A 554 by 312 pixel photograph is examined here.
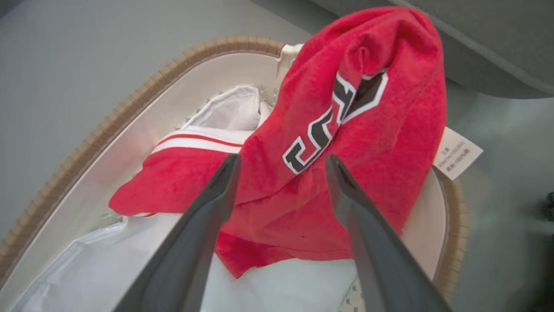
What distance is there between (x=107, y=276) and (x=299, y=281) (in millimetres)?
184

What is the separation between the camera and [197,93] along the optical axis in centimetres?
19.6

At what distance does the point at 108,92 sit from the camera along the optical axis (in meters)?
0.310

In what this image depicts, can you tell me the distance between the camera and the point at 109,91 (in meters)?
0.311

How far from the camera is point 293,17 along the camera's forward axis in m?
0.365

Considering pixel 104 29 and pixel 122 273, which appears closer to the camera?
pixel 122 273

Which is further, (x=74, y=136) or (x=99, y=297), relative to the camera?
(x=74, y=136)

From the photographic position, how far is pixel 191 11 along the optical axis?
0.355m

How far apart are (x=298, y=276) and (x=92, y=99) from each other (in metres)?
0.378

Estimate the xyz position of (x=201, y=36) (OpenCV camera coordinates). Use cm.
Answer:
(-12.6, -21.4, 34.5)

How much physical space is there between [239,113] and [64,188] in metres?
0.152

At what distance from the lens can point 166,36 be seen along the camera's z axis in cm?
34.0

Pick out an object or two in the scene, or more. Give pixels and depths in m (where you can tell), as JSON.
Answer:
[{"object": "basket", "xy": [130, 103], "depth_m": 0.163}, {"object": "clothing", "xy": [368, 108]}]

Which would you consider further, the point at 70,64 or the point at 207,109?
the point at 70,64

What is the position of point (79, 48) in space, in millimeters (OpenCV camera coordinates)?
(-318, -189, 321)

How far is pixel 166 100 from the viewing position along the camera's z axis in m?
0.184

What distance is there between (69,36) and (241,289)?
0.470m

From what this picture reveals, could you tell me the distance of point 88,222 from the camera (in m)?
0.175
